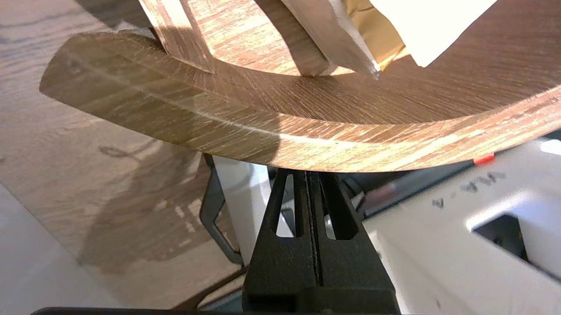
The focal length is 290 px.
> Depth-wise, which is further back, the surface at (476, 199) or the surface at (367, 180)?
The surface at (367, 180).
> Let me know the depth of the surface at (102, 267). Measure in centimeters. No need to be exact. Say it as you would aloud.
Seventy-seven centimetres.
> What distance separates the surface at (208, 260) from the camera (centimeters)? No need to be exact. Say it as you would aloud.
Eighty-four centimetres.
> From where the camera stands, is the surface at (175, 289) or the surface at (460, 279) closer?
The surface at (460, 279).
